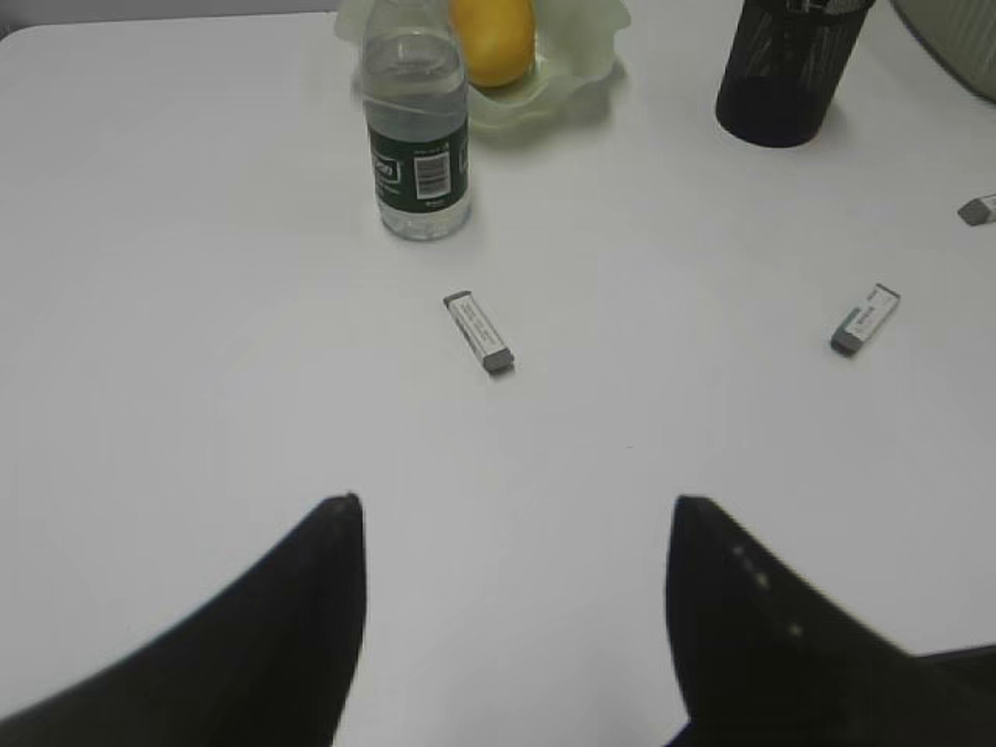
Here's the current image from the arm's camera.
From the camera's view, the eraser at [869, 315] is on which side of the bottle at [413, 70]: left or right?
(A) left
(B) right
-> B
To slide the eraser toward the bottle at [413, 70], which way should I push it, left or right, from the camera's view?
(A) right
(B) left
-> B
